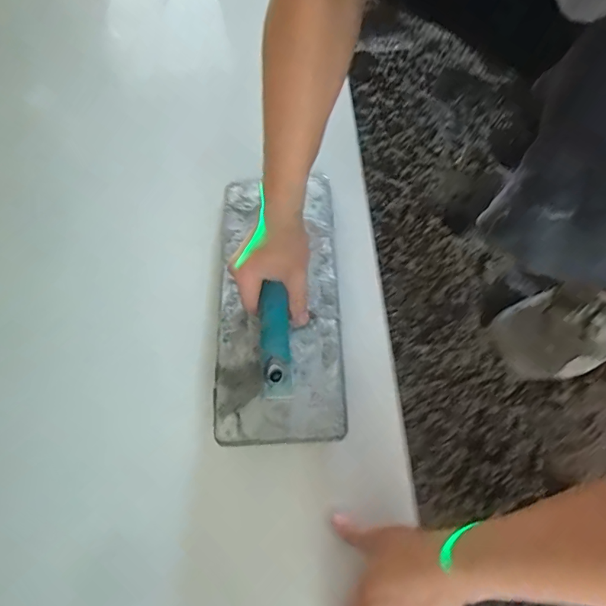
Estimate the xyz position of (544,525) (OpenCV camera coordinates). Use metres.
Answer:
(0.161, 0.149, 0.276)

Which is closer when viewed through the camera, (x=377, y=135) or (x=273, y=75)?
(x=273, y=75)

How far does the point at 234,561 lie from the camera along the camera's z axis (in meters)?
0.489

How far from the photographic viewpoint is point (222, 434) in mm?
440

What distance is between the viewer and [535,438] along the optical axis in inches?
18.58

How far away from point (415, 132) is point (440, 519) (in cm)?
49.5

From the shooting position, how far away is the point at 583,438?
0.486 m

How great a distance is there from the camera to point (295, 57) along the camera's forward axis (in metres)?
0.366

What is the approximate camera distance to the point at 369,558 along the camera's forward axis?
1.267 feet

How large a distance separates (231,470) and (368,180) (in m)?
0.441

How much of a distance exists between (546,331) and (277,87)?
0.398 meters

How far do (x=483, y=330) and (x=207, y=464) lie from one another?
398 mm

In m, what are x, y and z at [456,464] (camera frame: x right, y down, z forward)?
(0.167, 0.175, 0.450)

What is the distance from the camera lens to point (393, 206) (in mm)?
553

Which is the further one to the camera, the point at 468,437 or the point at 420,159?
the point at 420,159

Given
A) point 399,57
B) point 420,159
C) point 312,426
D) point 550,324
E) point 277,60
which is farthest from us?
point 399,57

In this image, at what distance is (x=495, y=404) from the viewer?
471 millimetres

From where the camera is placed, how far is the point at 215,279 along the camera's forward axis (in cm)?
51.6

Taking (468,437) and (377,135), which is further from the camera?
(377,135)

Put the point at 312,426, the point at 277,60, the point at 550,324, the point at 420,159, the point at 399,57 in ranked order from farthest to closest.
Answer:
the point at 399,57
the point at 420,159
the point at 550,324
the point at 312,426
the point at 277,60

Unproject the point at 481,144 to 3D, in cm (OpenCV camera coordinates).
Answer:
(26.0, -23.2, 60.4)

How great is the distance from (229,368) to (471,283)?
31.5cm

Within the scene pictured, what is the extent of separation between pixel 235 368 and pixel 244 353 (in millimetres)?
20
